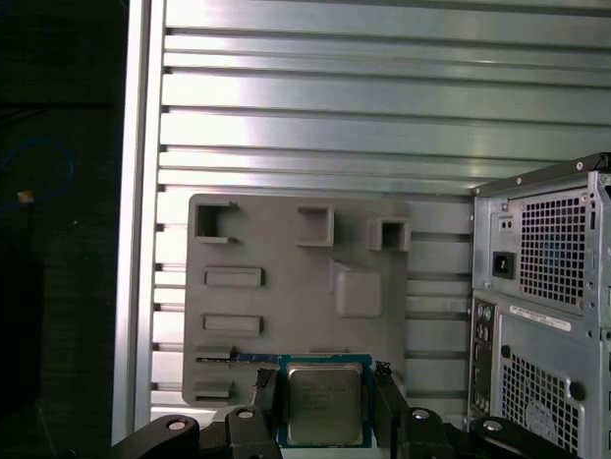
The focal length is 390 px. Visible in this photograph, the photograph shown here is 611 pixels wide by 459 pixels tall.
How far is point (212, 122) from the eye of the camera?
1.286 feet

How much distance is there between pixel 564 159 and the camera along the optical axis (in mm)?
399

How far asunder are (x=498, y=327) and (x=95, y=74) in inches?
53.33

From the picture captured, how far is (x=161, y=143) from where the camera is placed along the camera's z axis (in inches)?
15.40

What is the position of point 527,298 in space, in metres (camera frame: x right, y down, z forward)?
(0.182, 0.057, 0.318)

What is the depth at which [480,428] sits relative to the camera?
10.5 cm

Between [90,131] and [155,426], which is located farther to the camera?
[90,131]

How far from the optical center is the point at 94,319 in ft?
3.971

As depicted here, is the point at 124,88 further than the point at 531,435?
Yes

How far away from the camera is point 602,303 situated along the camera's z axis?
8.74 inches

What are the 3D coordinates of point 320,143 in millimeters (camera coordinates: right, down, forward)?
(15, -87, 394)

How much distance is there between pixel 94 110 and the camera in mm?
1227

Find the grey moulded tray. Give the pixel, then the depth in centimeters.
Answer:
[283,247], 38.3 centimeters

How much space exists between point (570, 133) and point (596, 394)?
28.3cm

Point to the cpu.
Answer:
(325, 403)

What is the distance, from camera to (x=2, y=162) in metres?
1.214

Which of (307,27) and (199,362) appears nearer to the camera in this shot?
(199,362)

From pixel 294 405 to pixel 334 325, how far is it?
23.9 centimetres

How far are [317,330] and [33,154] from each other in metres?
1.258
